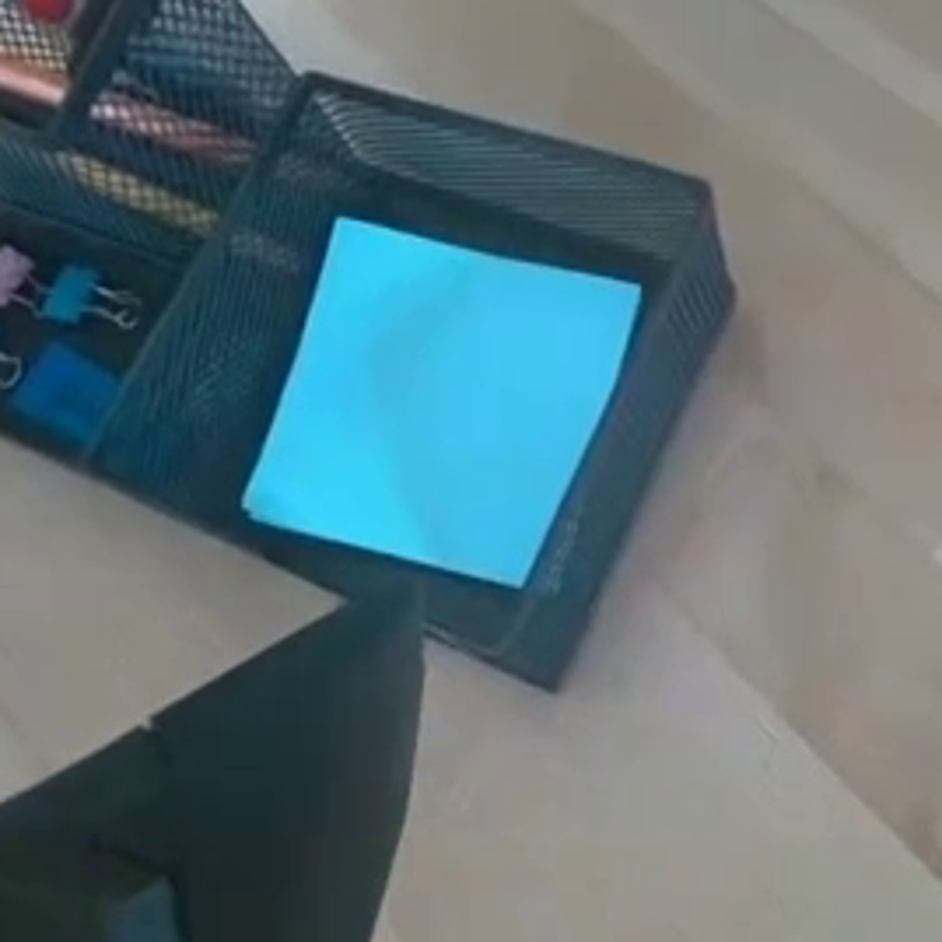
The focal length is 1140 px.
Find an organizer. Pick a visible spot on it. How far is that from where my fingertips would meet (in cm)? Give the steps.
Where the fingertips would meet: at (719, 650), depth ≈ 10.9 cm
Organizer: at (47, 183), depth ≈ 25.1 cm
Ahead = object depth - fingertip depth = 25.1 - 10.9 = 14.2 cm
Right of the fingertips ≈ -13.5 cm
Down from the fingertips ≈ -7.9 cm
Distance = √(ahead² + right² + down²) = √(14.2² + (-13.5)² + (-7.9)²) = 21.1 cm
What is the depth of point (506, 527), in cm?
25.8
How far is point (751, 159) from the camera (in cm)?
28.7
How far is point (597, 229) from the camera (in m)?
0.264
